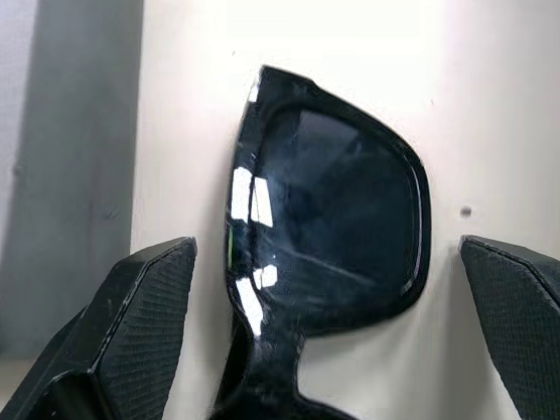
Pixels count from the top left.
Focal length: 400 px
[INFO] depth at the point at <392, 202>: 10 cm
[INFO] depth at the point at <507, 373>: 8 cm
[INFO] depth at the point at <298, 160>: 10 cm
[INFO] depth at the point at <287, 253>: 9 cm
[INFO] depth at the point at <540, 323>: 7 cm
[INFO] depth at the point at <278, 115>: 11 cm
